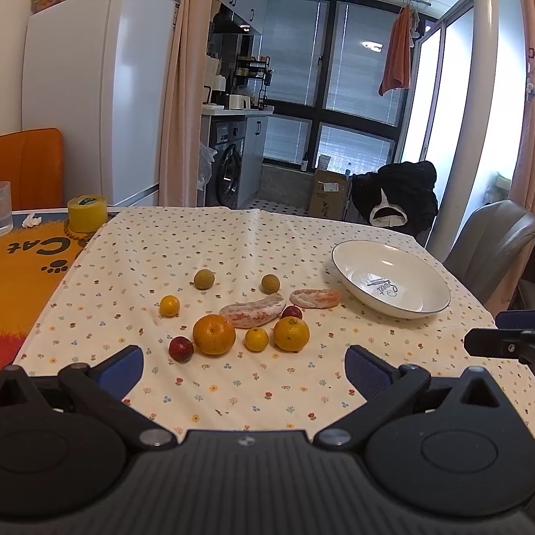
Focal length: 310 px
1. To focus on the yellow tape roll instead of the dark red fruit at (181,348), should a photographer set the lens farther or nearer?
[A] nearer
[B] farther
B
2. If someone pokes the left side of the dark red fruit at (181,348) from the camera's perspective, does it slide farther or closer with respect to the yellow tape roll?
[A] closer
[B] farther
B
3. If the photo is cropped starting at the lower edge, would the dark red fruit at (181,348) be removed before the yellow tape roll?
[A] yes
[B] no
A
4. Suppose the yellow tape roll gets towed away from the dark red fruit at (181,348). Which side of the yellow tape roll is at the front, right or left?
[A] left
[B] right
A
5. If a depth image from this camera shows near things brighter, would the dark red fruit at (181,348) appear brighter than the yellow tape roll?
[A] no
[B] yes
B
